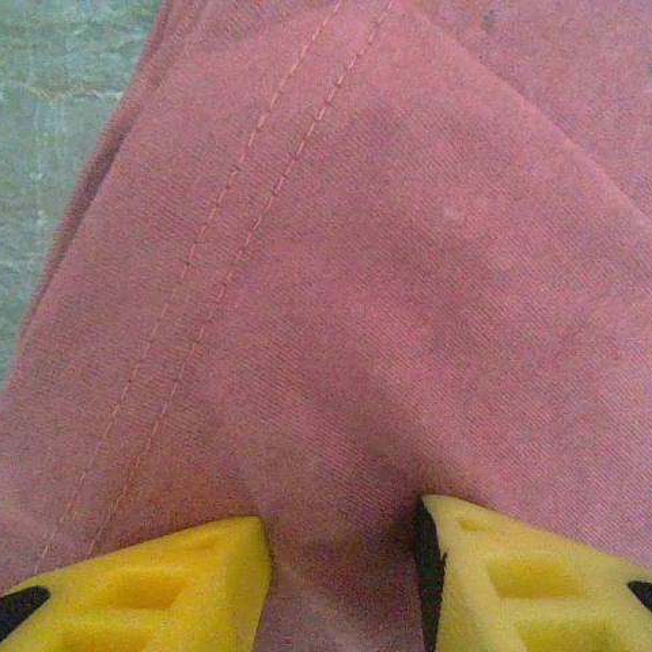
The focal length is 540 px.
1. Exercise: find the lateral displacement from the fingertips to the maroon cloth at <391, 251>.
0.9 centimetres to the right
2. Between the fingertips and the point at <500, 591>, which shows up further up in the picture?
the fingertips
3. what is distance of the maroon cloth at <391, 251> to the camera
9.0 centimetres
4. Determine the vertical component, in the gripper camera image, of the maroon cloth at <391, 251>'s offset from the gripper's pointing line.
4.4 centimetres up
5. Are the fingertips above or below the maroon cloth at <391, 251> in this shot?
below
